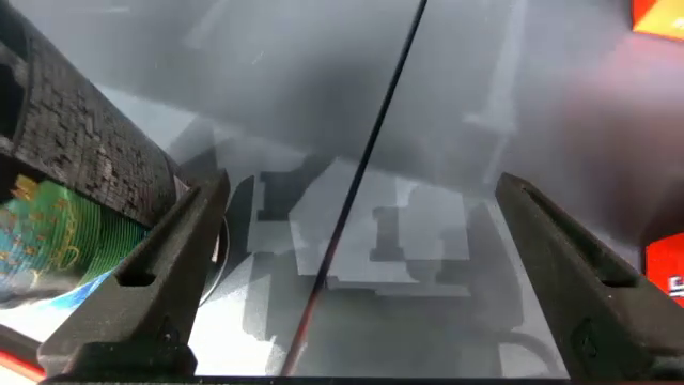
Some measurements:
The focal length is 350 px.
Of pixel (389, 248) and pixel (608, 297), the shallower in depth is pixel (608, 297).
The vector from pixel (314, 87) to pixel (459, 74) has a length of 9 cm.
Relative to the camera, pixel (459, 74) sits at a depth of 21 cm.
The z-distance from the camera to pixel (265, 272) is 17 cm.
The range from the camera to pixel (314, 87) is 22 cm.
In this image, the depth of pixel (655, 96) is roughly 20 cm.
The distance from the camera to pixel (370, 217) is 18 cm.
